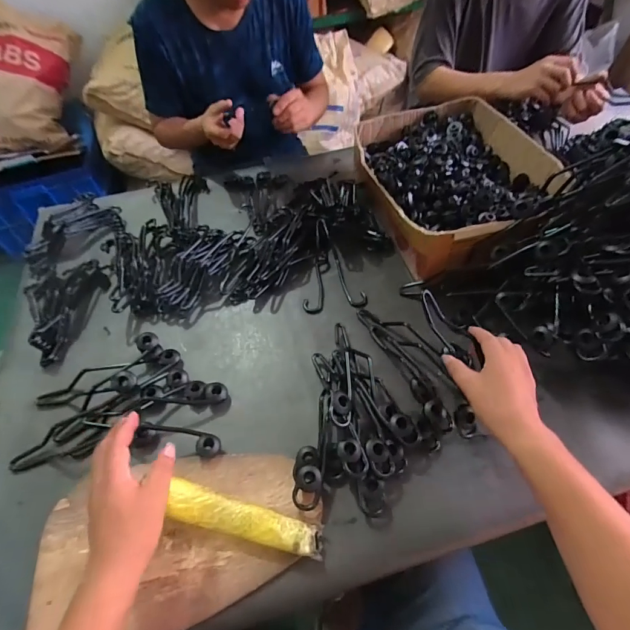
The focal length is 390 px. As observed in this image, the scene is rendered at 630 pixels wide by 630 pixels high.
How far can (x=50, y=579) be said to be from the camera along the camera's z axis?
46.9 centimetres

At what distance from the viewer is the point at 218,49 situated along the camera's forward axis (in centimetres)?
89.6

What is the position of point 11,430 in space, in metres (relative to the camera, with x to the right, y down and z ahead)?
(-0.456, 0.174, 0.580)

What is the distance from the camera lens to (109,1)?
1.970 meters

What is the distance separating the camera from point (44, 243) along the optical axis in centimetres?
81.8

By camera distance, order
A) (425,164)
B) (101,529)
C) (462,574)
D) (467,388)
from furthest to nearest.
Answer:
(425,164)
(462,574)
(467,388)
(101,529)

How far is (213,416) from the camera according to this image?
601mm

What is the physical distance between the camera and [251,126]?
1022mm

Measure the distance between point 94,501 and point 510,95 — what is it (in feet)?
3.640

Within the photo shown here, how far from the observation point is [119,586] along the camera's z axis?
1.174 feet

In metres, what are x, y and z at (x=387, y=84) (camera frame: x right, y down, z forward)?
(0.335, -1.059, 1.777)

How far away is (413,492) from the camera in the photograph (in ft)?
1.712

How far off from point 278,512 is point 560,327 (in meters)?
0.486

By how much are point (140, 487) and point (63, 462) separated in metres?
0.281

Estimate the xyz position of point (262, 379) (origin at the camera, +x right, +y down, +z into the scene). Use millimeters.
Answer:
(-86, 107, 637)

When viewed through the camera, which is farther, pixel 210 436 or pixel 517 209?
pixel 517 209

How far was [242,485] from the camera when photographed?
52.3 centimetres

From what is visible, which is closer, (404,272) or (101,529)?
(101,529)

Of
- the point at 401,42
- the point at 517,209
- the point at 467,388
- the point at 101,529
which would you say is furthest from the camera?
the point at 401,42

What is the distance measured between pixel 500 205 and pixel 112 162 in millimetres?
1656

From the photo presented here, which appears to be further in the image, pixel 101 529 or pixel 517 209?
pixel 517 209

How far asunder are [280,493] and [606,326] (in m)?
0.483

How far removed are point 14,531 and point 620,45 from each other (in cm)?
283.1
